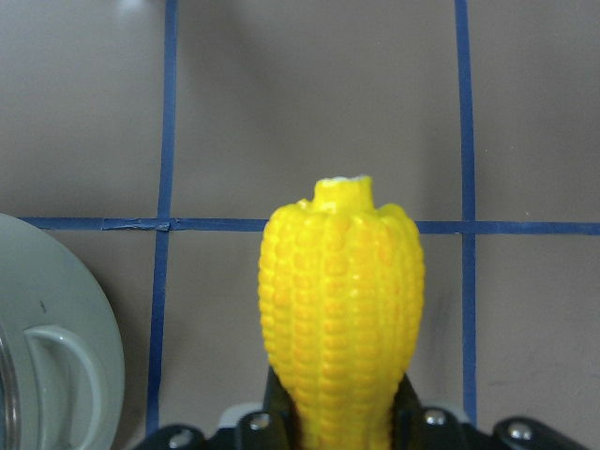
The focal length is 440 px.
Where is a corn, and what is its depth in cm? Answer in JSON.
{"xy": [342, 269], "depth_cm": 12.6}
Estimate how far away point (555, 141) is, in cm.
33.9
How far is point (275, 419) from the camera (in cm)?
11.5
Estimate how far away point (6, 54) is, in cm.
36.4
